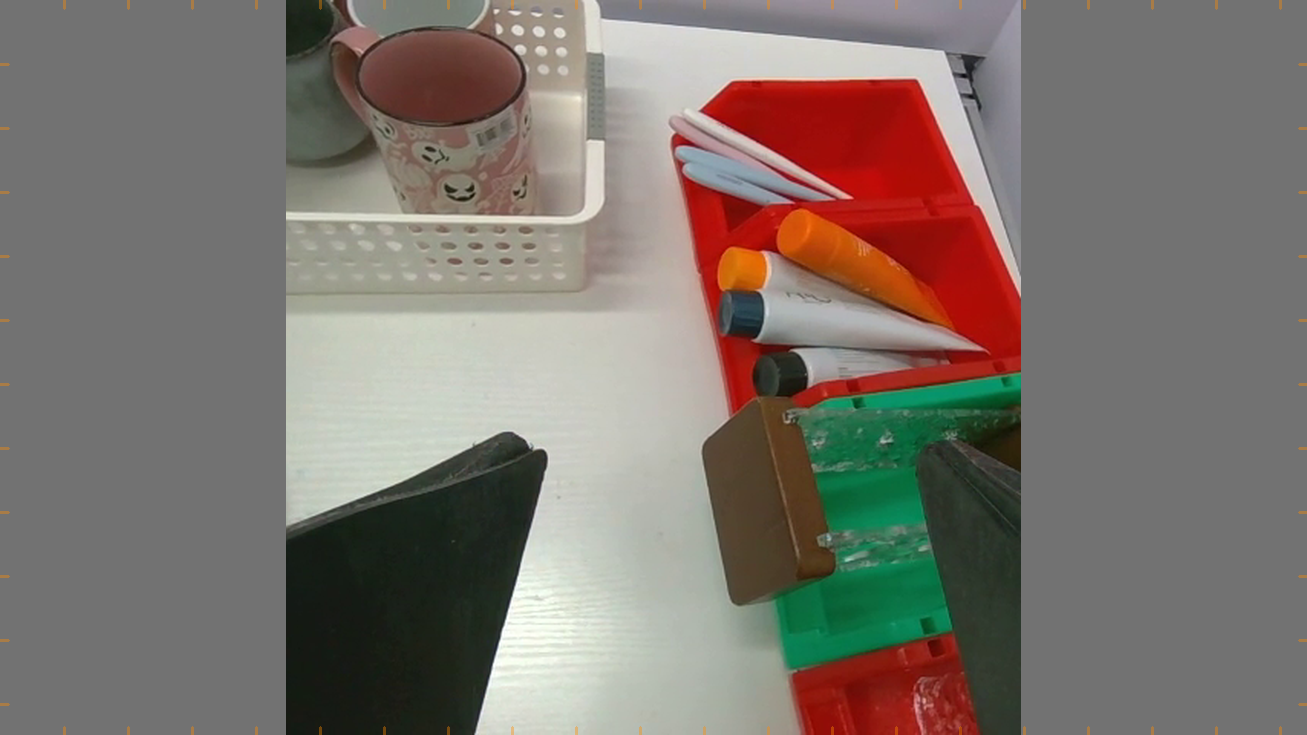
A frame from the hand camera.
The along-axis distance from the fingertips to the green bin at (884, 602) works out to 0.05 metres.
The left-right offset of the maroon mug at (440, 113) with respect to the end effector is 0.15 metres left.
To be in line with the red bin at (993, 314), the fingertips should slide 0.16 metres right.
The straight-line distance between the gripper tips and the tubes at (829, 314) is 0.24 metres.
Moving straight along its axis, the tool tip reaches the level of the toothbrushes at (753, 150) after 0.33 metres.
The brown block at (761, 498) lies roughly 0.13 metres from the fingertips.
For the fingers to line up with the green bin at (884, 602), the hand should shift 0.08 metres right.
